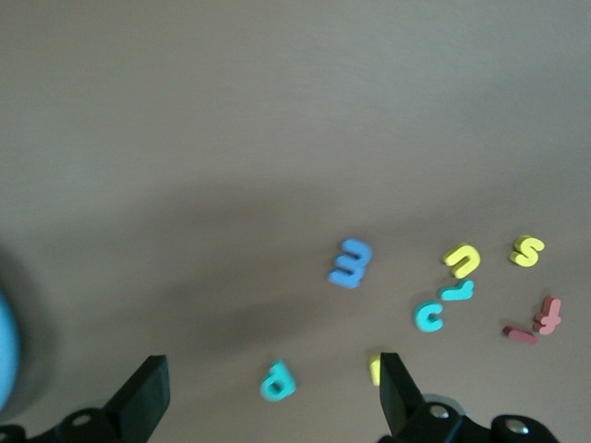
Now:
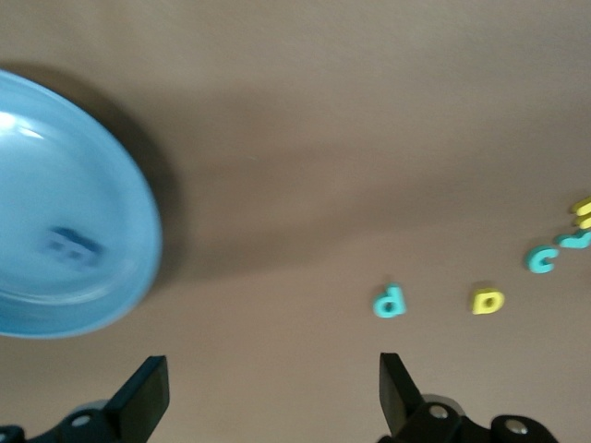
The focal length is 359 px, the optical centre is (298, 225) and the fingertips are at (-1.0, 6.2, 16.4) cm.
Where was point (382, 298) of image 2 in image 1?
[268, 378]
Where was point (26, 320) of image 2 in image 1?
out of view
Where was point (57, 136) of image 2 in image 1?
out of view
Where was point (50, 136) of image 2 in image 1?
out of view
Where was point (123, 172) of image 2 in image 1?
out of view
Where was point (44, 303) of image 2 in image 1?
out of view
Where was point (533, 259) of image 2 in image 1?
[419, 318]
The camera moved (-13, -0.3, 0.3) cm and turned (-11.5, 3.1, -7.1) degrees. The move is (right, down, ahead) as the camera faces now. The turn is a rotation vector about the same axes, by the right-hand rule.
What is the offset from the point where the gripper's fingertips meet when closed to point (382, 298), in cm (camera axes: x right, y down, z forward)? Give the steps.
Match in image 1: (268, 378)
Lens distortion: small
With the camera's turn undone = (268, 378) rotated by (11.5, -3.1, 7.1) degrees = (237, 294)
Disparity in x = 237 - 382 = -145 px
Pixels from centre = 237 - 298 = -61 px
Depth = (focal length × move right - pixels from centre × move ahead) / disparity = (359 × (-13) - (-61) × 0.3) / (-145) = (-4667 - (-18.3)) / (-145) = -4648.7 / (-145) = 32.1 cm
Right of the camera = (x - centre x) × depth / focal length = (382 - 298) × 32.1 / 359 = 7.5 cm
Down from the camera = (y - centre y) × depth / focal length = (298 - 225) × 32.1 / 359 = 6.5 cm
From the fingertips = (right, down, depth) - fingertips = (7.5, 6.5, 32.1) - (-1.0, 6.2, 16.4) = (8.5, 0.3, 15.7) cm
Would the fingertips close on that exact spot? no
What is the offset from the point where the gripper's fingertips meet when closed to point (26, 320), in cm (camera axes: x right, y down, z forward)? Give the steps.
Match in image 1: out of view, so can't triangulate
Estimated depth ≈ 28.2 cm
Right of the camera ≈ -21.6 cm
Down from the camera ≈ 7.6 cm
From the fingertips = (right, down, depth) - fingertips = (-21.6, 7.6, 28.2) - (-1.0, 6.2, 16.4) = (-20.6, 1.4, 11.8) cm
Would the fingertips close on that exact spot? no
